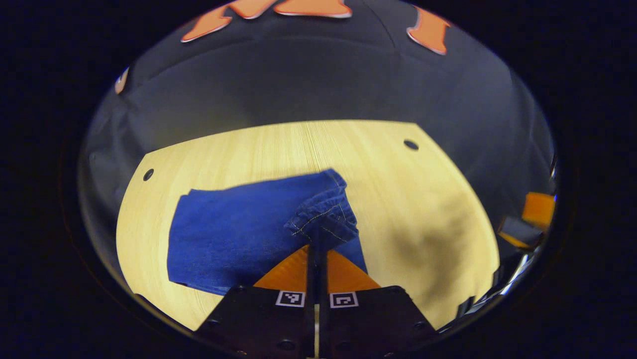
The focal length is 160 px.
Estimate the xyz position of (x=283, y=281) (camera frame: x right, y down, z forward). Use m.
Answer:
(-0.020, 0.067, 0.076)

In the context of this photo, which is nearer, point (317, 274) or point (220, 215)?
point (317, 274)

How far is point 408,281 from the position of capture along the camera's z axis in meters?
0.148

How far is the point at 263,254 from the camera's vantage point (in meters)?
0.162

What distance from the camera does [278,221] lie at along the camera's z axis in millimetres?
193

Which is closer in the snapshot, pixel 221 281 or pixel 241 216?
pixel 221 281

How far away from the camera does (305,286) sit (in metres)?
0.072

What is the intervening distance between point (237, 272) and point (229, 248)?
38 mm

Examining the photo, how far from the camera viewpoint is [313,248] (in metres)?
0.133

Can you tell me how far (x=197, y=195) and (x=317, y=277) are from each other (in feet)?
0.823

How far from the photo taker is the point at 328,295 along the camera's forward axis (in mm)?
62

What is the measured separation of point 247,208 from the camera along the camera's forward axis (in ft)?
0.675

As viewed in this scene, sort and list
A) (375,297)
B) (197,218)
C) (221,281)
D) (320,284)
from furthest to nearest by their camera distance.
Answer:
(197,218) > (221,281) > (320,284) > (375,297)

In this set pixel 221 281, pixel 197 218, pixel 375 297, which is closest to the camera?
pixel 375 297

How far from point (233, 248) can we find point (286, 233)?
0.240 feet

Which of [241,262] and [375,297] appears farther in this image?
[241,262]

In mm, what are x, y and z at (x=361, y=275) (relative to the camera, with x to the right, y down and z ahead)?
(28, 68, 83)

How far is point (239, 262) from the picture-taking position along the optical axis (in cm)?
15.1

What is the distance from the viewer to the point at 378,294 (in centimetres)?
5.6

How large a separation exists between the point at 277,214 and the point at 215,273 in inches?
4.98

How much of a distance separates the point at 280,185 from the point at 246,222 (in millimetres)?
80

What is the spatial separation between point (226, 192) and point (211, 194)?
0.030 metres

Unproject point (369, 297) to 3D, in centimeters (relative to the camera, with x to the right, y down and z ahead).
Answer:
(2.5, 6.4, 5.5)
